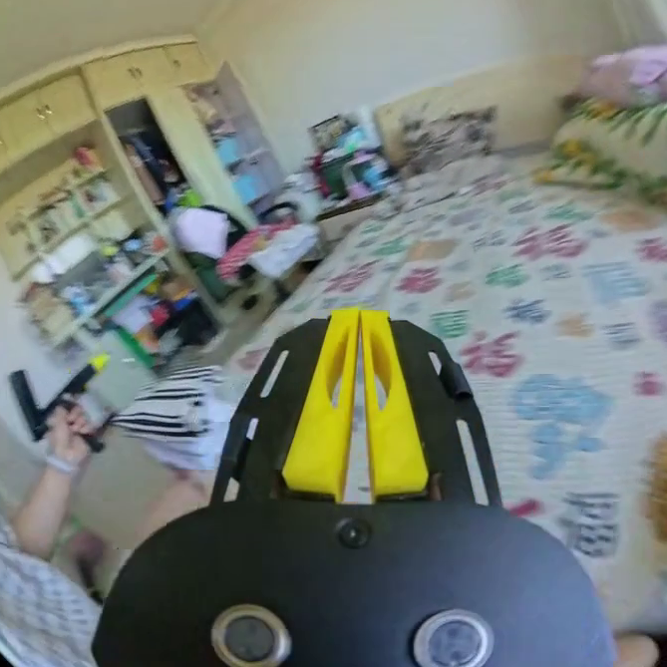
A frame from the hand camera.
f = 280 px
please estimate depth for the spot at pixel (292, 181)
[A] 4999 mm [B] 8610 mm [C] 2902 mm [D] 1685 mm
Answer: [D]
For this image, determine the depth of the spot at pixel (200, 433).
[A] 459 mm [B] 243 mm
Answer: [A]
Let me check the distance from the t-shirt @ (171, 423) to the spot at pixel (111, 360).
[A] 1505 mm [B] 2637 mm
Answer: [A]
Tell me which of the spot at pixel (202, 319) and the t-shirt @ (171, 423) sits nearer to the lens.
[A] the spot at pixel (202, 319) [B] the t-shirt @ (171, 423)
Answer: [B]
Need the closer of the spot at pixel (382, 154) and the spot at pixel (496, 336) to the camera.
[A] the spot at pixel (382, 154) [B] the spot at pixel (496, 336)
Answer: [B]
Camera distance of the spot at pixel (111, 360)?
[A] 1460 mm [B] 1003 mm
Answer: [A]
